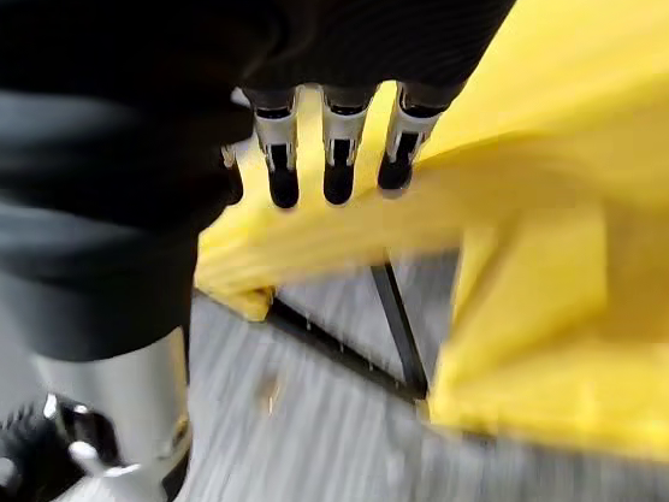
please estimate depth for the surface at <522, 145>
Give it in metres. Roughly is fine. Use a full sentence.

From the viewpoint of this photo, the surface at <522, 145> is 0.14 metres away.

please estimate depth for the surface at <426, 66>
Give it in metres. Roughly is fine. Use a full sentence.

From the viewpoint of this photo, the surface at <426, 66> is 0.08 metres away.

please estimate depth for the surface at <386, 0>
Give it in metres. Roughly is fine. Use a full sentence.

From the viewpoint of this photo, the surface at <386, 0> is 0.07 metres away.

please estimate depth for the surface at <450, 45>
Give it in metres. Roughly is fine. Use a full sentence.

From the viewpoint of this photo, the surface at <450, 45> is 0.08 metres away.

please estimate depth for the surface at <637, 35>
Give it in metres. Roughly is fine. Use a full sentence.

From the viewpoint of this photo, the surface at <637, 35> is 0.13 metres away.

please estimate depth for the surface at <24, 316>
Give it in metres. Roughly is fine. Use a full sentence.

From the viewpoint of this photo, the surface at <24, 316> is 0.06 metres away.

